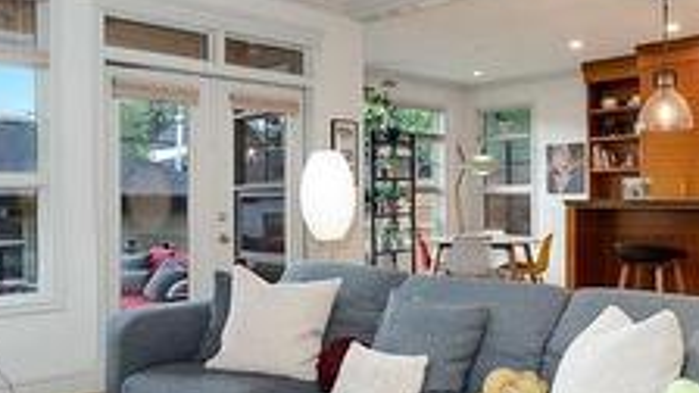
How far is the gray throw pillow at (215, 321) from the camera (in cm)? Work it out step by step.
Edges: (226, 269), (209, 359)
Real size ~ 38.7 cm
Size in the image = sqrt((226 - 209)**2 + (359 - 269)**2) = 92 px
Focal length ~ 730 px
Distance = focal length * real size / size in the image = 730 * 38.7 / 92 = 307.1 cm
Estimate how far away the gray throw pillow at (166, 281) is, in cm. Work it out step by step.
Edges: (144, 285), (188, 285)
Real size ~ 28.1 cm
Size in the image = 188 - 144 = 44 px
Distance = focal length * real size / size in the image = 730 * 28.1 / 44 = 466.2 cm
